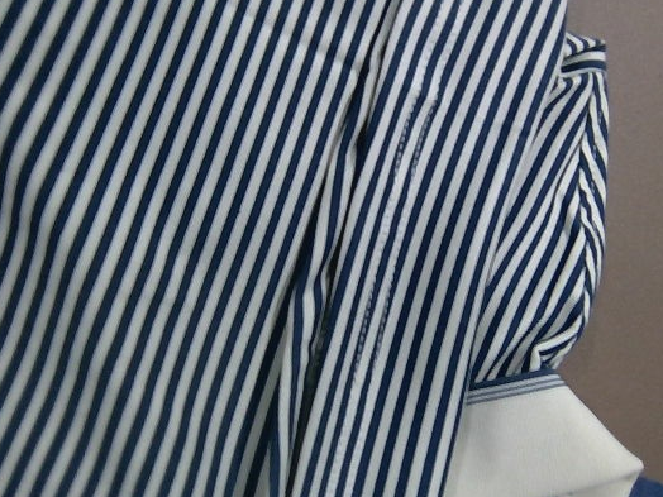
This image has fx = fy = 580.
Input: How far does the point at (265, 211) lie from the point of view of this shot in cm? Leave out the unit.
Output: 18
Input: Depth reading at the point at (650, 325) in cm? Leave out the unit.
Output: 21
Input: which is nearer, the point at (591, 73) or the point at (15, 297)
Output: point at (15, 297)
Input: Looking at this photo, what's the depth of the point at (534, 342) in cm? Leave out the unit.
Output: 19
Input: Let me know whether the point at (453, 326) is farther from the camera than 31 cm. (yes/no)
Output: No
Input: Check: the point at (181, 51) nearer than 30 cm to camera? (yes/no)
Output: Yes
